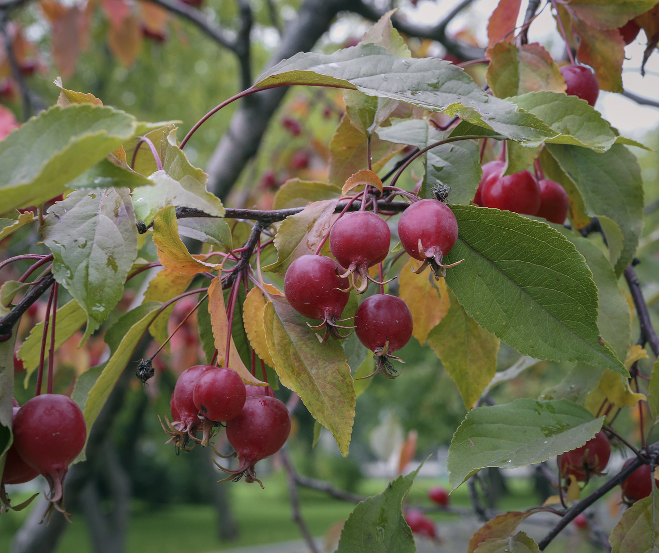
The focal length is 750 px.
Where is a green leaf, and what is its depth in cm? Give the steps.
Pixel: (410, 85)
Endpoints: (281, 62), (555, 133)
Size in the image = √((555 − 281)² + (133 − 62)²) = 283 px
Actual size ≈ 7.2 cm
Distance from the camera = focal length × actual size ÷ size in the image = 750 × 7.2 ÷ 283 = 19.1 cm
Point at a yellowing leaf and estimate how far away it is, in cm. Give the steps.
Pixel: (311, 370)
Endpoints: (271, 301), (347, 452)
Size in the image = √((347 − 271)² + (452 − 301)²) = 169 px
Actual size ≈ 4.1 cm
Distance from the camera = focal length × actual size ÷ size in the image = 750 × 4.1 ÷ 169 = 18.2 cm
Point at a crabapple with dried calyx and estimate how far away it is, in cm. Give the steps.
Pixel: (50, 438)
Endpoints: (46, 393), (58, 509)
Size in the image = √((58 − 46)² + (509 − 393)²) = 117 px
Actual size ≈ 2.7 cm
Distance from the camera = focal length × actual size ÷ size in the image = 750 × 2.7 ÷ 117 = 17.3 cm
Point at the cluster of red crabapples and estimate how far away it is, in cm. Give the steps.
Pixel: (351, 271)
Endpoints: (313, 328), (445, 204)
Size in the image = √((445 − 313)² + (328 − 204)²) = 181 px
Actual size ≈ 4.2 cm
Distance from the camera = focal length × actual size ÷ size in the image = 750 × 4.2 ÷ 181 = 17.4 cm
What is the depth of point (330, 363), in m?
0.18
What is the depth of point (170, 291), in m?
0.23
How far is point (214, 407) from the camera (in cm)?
18.0
